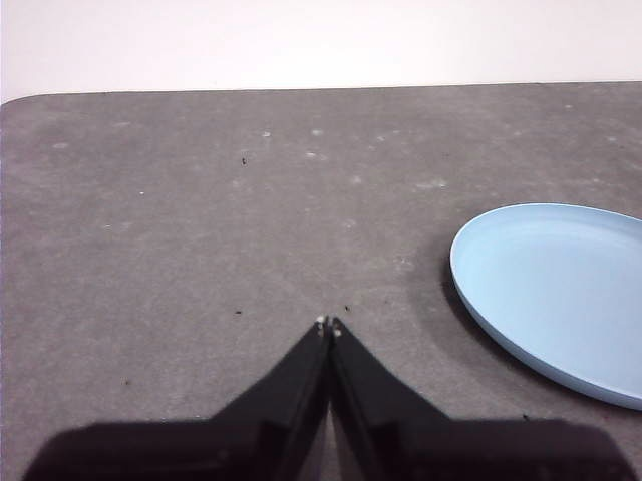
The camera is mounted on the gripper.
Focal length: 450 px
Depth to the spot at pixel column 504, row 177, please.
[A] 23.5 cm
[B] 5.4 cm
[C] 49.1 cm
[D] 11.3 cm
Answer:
C
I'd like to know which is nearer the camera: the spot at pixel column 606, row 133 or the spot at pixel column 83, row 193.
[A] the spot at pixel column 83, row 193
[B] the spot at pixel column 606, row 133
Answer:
A
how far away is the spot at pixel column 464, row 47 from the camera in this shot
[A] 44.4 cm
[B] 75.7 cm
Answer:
B
